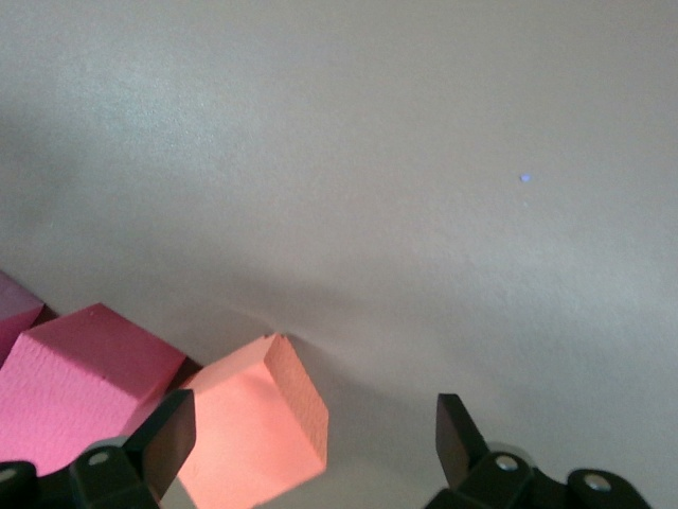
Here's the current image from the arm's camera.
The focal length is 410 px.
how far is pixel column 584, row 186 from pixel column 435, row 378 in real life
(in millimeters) About 138 mm, straight-line.
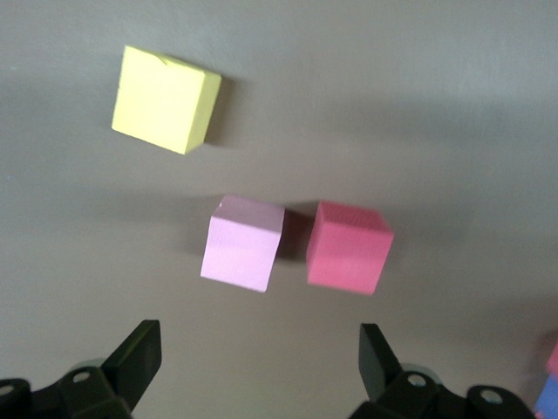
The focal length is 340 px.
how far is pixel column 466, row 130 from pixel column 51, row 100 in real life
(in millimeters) About 383 mm, straight-line.
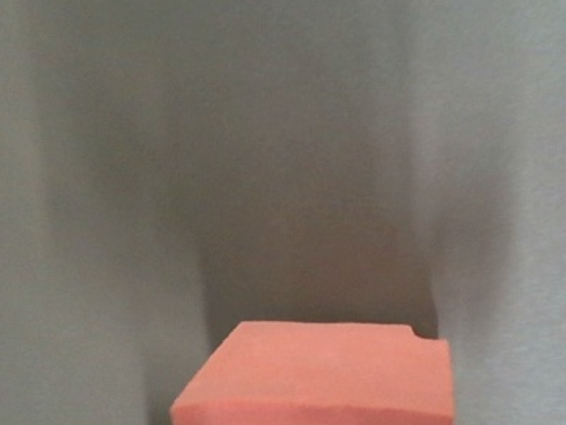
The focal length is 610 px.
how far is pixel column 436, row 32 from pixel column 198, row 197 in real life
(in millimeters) About 88 mm, straight-line.
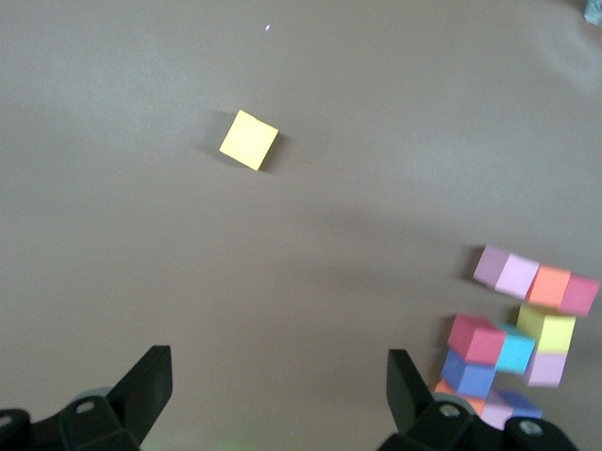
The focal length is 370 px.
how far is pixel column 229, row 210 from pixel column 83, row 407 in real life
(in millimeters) About 486 mm, straight-line.
